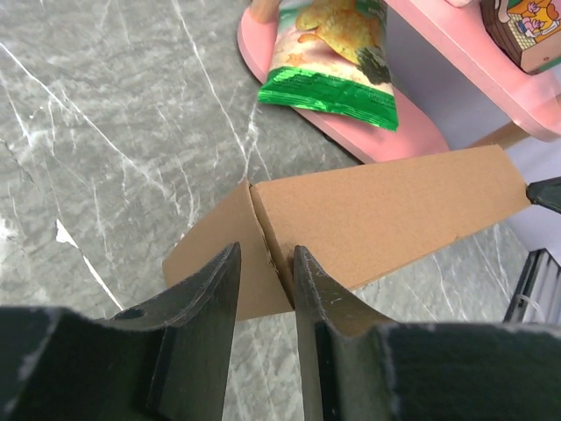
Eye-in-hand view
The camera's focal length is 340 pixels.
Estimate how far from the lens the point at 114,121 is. 33.3 cm
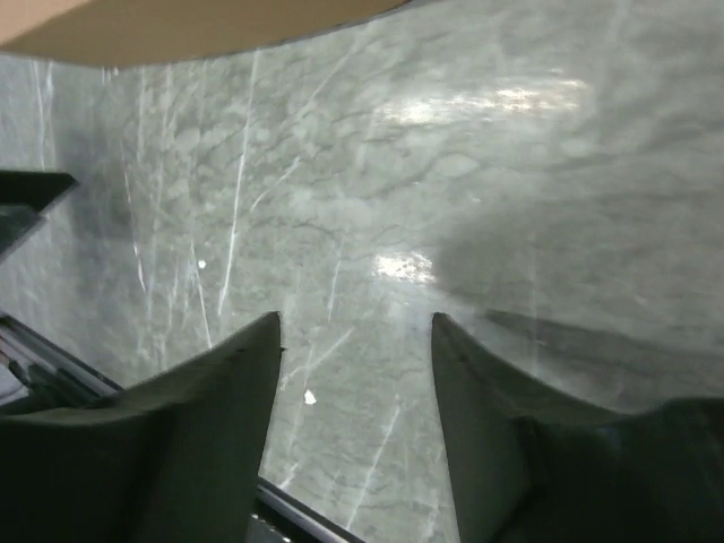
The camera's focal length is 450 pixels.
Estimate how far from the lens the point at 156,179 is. 28.4 cm
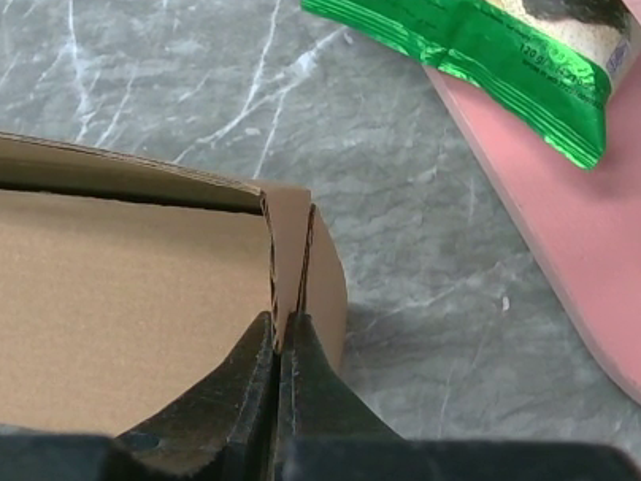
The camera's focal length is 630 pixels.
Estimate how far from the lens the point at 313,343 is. 12.0 cm
